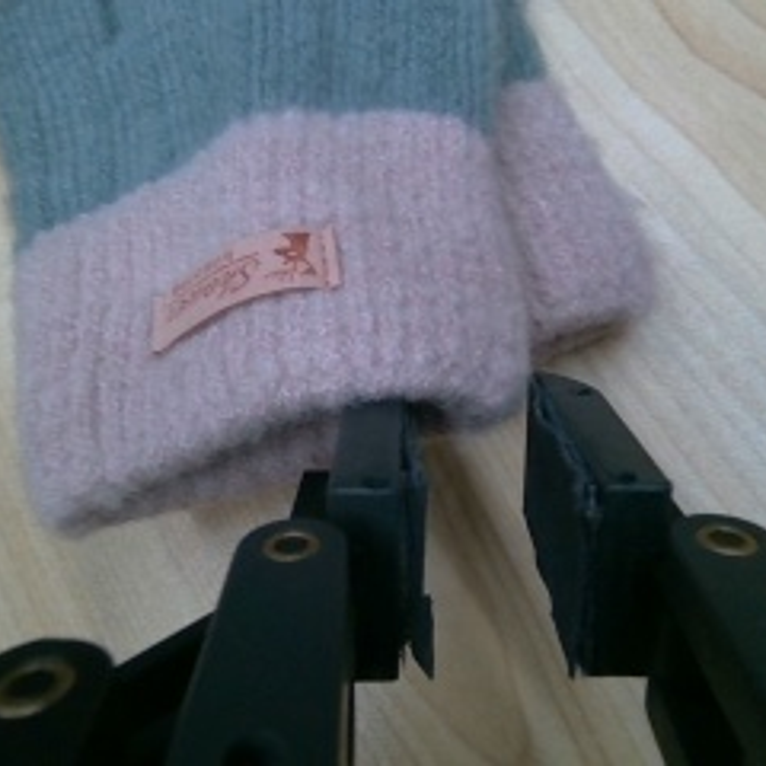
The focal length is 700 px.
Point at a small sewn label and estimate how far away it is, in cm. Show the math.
Position in the image: (282, 263)
Edges: (154, 313), (334, 246)
Apparent size = sqrt((334 - 154)**2 + (313 - 246)**2) = 192 px
Real size ~ 3.2 cm
Depth = focal length * real size / apparent size = 700 * 3.2 / 192 = 11.7 cm
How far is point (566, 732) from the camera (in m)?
0.118
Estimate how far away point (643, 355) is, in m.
0.132
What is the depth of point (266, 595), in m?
0.061
